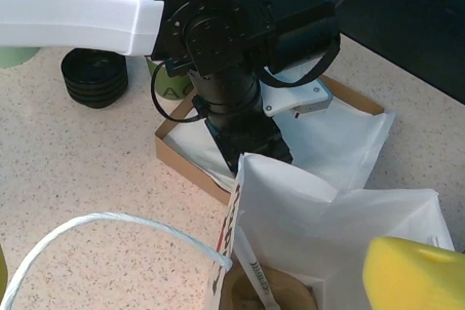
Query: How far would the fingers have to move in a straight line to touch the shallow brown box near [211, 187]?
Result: approx. 38.8 cm
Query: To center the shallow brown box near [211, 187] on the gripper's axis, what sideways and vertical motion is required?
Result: right 3.7 cm / down 22.1 cm
